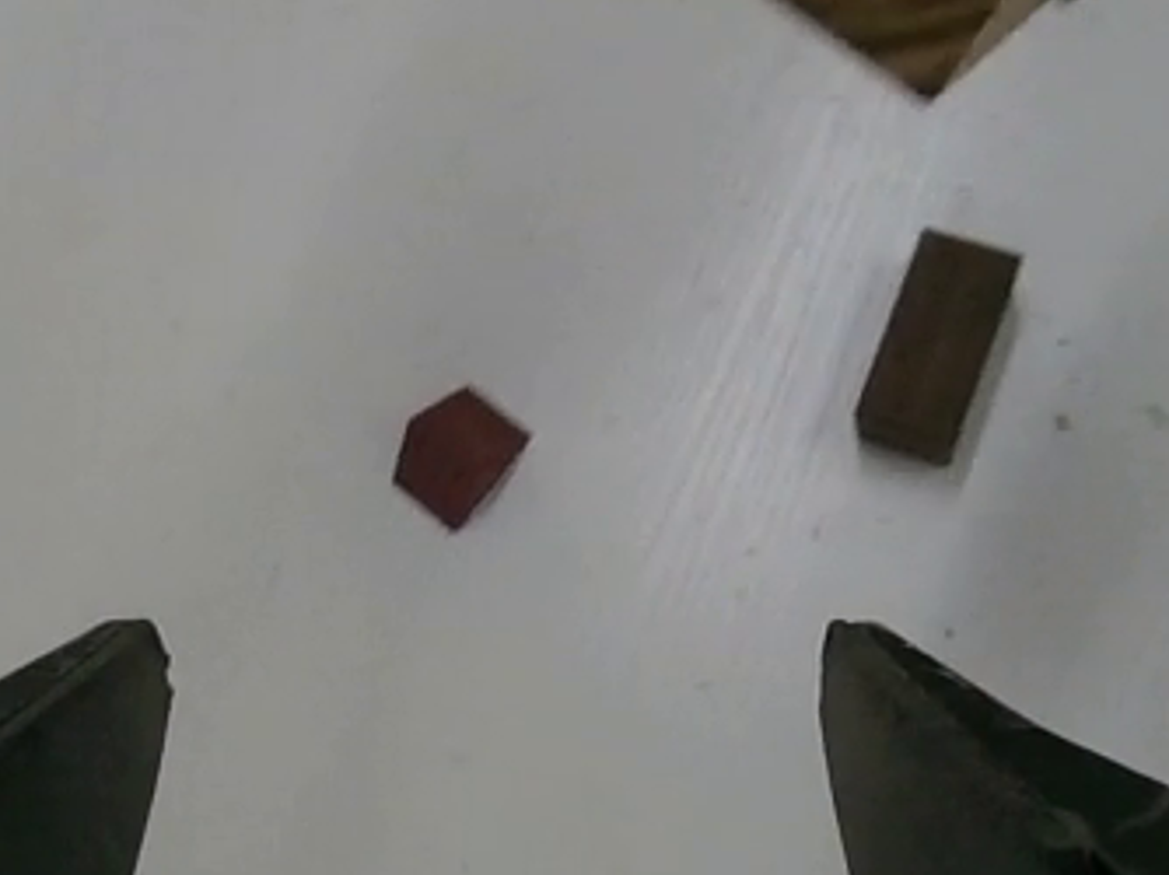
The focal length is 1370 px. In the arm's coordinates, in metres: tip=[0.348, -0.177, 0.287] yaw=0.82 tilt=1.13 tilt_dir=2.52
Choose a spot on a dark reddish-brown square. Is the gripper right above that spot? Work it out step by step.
Dark reddish-brown square: at (460, 449)
Going straight down, the gripper lands at: (763, 755)
Offset right in the picture ≈ -0.089 m
Offset up in the picture ≈ 0.096 m
Picture right, in the arm's axes = (cos(yaw), sin(yaw)) = (cos(0.82), sin(0.82)) = (0.682, 0.731)
Picture up, in the arm's axes = (-sin(yaw), cos(yaw)) = (-0.731, 0.682)
Move = offset right × picture right + offset up × picture up = -0.089 × (0.682, 0.731) + 0.096 × (-0.731, 0.682) = (-0.131, 0.000) m
New position = tip + move = (0.348, -0.177) + (-0.131, 0.000) = (0.217, -0.177) m
Length of the move = √((-0.131)² + 0.000²) = 0.131 m
Lined up (within 0.02 m)? 0.131 ≥ 0.02, so no
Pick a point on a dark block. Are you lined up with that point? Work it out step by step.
Dark block: at (957, 292)
Going straight down, the gripper lands at: (763, 755)
Offset right in the picture ≈ 0.064 m
Offset up in the picture ≈ 0.127 m
Picture right, in the arm's axes = (cos(yaw), sin(yaw)) = (cos(0.82), sin(0.82)) = (0.682, 0.731)
Picture up, in the arm's axes = (-sin(yaw), cos(yaw)) = (-0.731, 0.682)
Move = offset right × picture right + offset up × picture up = 0.064 × (0.682, 0.731) + 0.127 × (-0.731, 0.682) = (-0.049, 0.133) m
New position = tip + move = (0.348, -0.177) + (-0.049, 0.133) = (0.299, -0.044) m
Length of the move = √((-0.049)² + 0.133²) = 0.142 m
Lined up (within 0.02 m)? 0.142 ≥ 0.02, so no
